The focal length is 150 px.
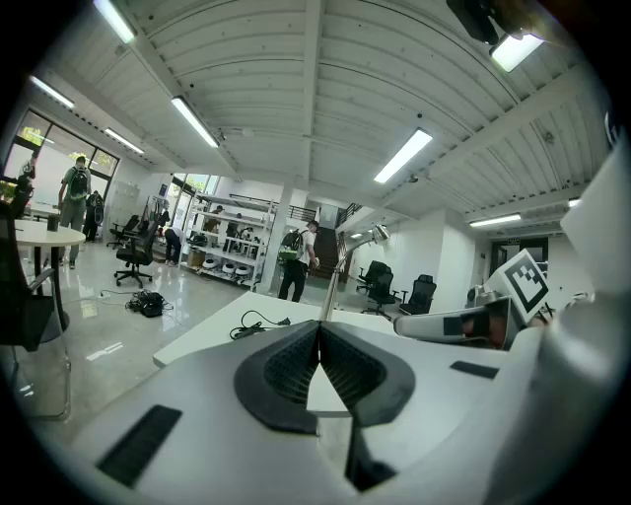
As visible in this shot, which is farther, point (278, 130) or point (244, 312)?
point (278, 130)

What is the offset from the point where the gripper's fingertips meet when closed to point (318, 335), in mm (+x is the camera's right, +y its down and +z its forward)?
(-6, 11, -6)

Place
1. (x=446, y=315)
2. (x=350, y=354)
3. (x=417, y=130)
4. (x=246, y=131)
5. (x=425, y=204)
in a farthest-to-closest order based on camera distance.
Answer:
(x=425, y=204) > (x=246, y=131) > (x=417, y=130) > (x=446, y=315) > (x=350, y=354)

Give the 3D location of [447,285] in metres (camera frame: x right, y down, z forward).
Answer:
(2.830, 0.747, 2.563)

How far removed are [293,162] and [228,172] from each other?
5.882 feet

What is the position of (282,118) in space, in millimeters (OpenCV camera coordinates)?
(-481, -1901, 1694)

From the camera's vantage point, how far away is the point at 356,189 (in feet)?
11.187

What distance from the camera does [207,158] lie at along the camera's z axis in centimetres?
274.2

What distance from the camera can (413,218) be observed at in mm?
3532

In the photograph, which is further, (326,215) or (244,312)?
(326,215)

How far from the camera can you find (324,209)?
4.755 m

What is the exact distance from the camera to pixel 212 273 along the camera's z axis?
2687mm

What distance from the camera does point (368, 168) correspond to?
8.136 ft

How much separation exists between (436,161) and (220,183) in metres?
5.269

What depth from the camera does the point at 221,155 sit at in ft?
8.155

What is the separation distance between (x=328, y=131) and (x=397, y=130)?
0.955 metres

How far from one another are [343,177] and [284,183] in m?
1.374

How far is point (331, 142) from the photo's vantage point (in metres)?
1.957

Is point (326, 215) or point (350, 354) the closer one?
point (350, 354)

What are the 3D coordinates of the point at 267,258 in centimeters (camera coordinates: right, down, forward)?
(-107.4, 17.5, 321.5)

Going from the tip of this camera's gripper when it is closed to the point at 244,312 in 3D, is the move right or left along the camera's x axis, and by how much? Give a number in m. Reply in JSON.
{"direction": "left", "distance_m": 0.281}

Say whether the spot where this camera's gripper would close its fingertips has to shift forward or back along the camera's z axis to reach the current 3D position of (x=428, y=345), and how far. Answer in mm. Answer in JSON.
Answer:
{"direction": "back", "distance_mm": 52}

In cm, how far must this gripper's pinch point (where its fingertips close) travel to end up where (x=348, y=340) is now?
3.3

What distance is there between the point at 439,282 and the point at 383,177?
8.023ft

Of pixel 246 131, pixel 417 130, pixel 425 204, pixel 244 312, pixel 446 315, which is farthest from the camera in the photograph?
pixel 425 204

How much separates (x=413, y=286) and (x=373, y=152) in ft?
8.842

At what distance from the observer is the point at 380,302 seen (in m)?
2.836
